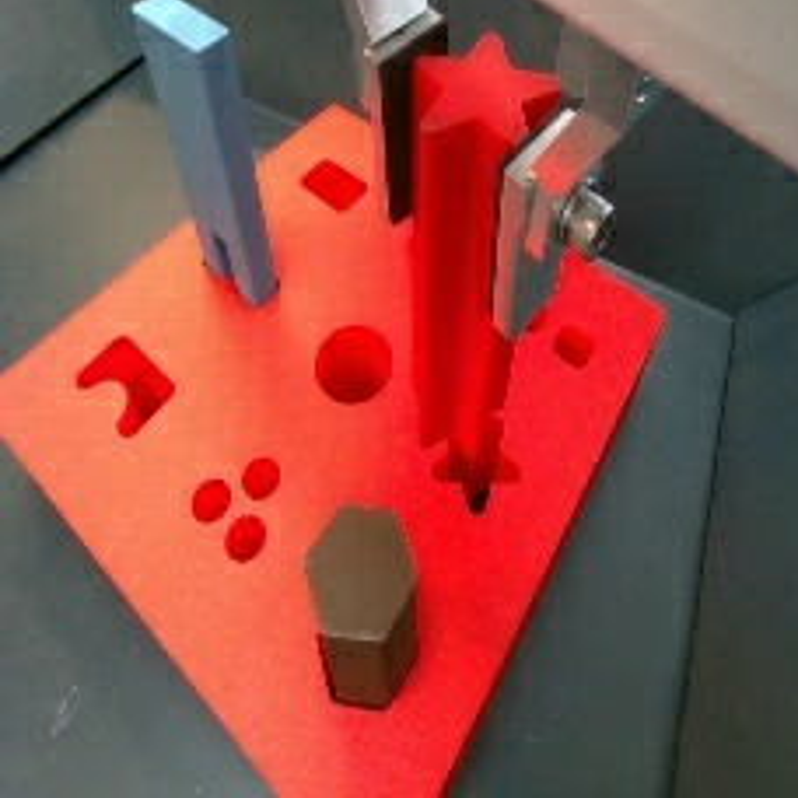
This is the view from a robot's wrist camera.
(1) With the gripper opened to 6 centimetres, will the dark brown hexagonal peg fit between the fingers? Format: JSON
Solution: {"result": true}
